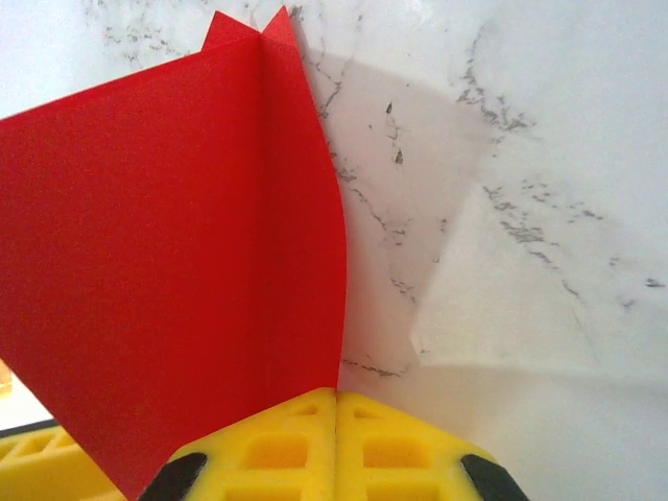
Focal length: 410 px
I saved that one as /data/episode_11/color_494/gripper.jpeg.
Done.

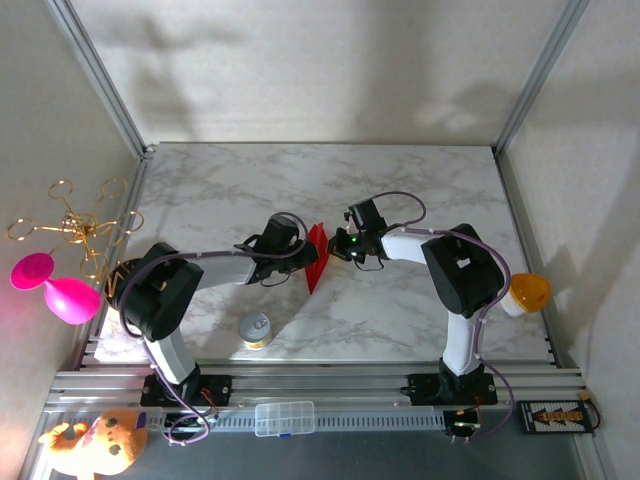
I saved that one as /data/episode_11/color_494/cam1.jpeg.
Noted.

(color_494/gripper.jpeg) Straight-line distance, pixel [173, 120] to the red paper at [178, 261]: 30 mm.
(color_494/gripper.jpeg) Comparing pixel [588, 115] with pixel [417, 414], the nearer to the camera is pixel [588, 115].
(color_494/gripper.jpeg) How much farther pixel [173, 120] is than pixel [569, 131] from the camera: 20 mm.
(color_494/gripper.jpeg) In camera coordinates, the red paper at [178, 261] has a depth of 89 mm.
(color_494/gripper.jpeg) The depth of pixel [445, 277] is 82 mm.
